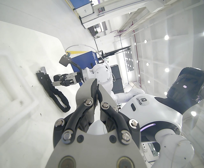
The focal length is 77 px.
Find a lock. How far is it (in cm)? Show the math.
Pixel: (52, 92)
Edges: (39, 70), (67, 111)
Size in the image = √((67 − 39)² + (111 − 70)²) = 50 px
Physical size ≈ 26.9 cm
Distance = focal length × physical size / size in the image = 77 × 26.9 / 50 = 41.4 cm
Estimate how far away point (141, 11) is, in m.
4.251
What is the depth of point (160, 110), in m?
0.388
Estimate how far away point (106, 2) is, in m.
3.986
